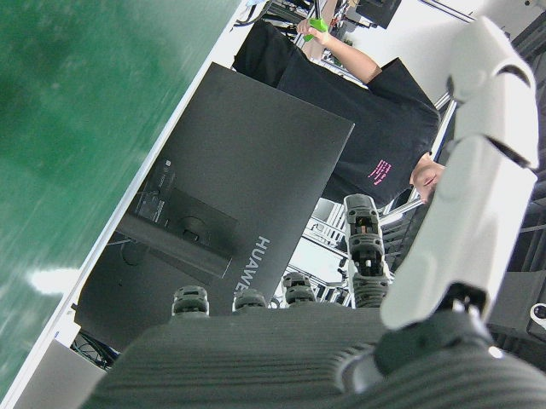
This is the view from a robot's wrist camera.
the point at <418, 249> z-depth ... 77 mm
the point at <134, 129> z-depth ... 223 mm
the point at <233, 14> z-depth ... 296 mm
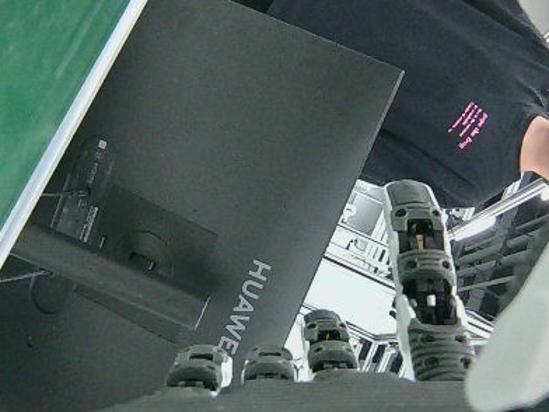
the point at <178, 294> z-depth ... 571 mm
the point at <256, 187> z-depth ... 619 mm
the point at <259, 320> z-depth ... 628 mm
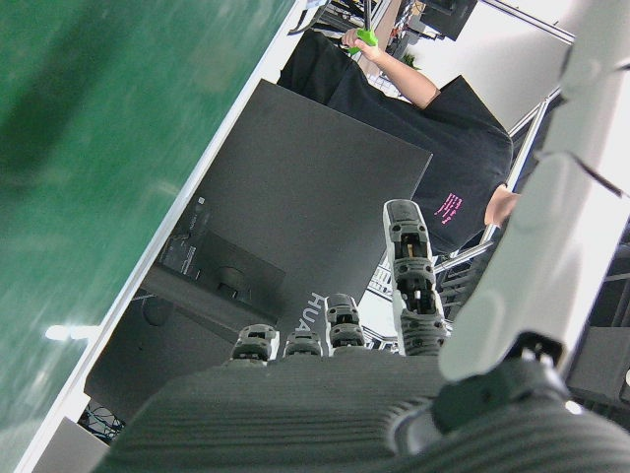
the point at <217, 407> z-depth ... 82 mm
the point at <381, 138> z-depth ... 549 mm
the point at <199, 413> z-depth ... 80 mm
